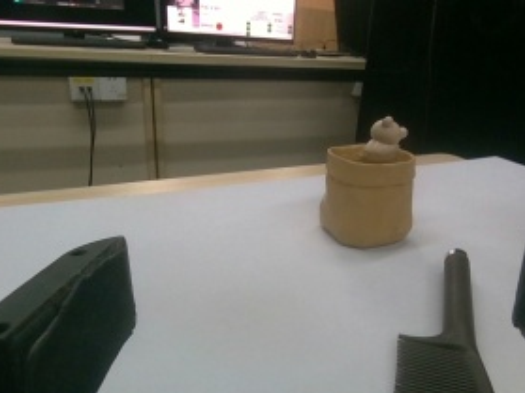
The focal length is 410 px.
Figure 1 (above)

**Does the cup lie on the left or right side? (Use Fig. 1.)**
right

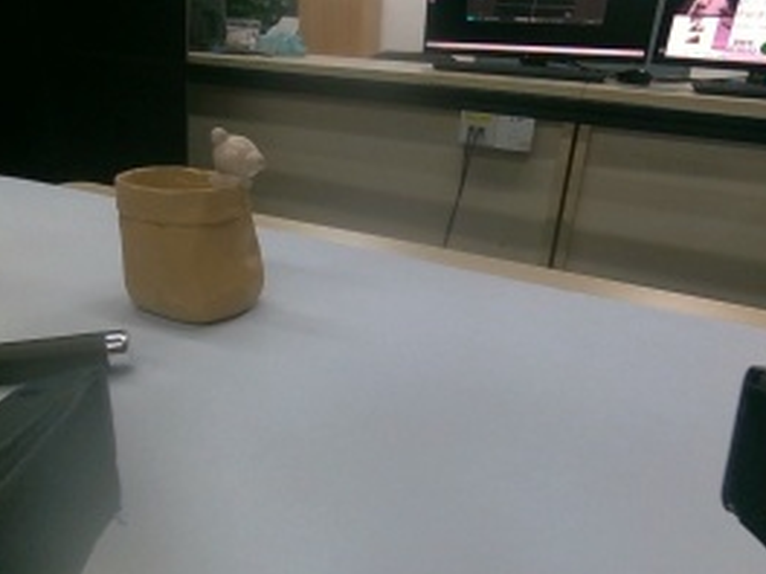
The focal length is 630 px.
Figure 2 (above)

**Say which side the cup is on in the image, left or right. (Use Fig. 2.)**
left

